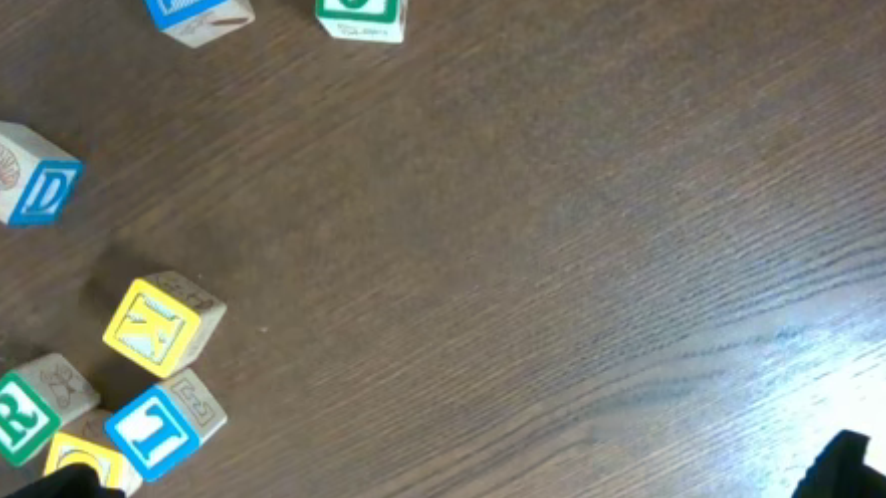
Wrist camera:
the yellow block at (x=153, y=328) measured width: 1.2 inches
